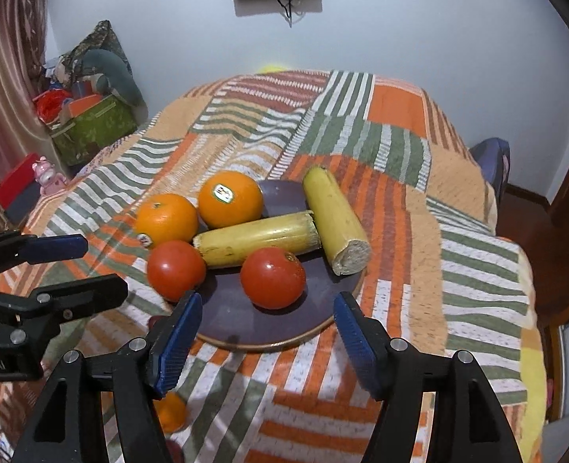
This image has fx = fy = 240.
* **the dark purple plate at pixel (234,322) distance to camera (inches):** 7.0
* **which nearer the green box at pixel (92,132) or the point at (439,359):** point at (439,359)
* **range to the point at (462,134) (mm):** 1033
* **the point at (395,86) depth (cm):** 45.3
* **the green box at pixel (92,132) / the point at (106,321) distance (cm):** 139.6
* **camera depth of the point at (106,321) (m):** 0.179
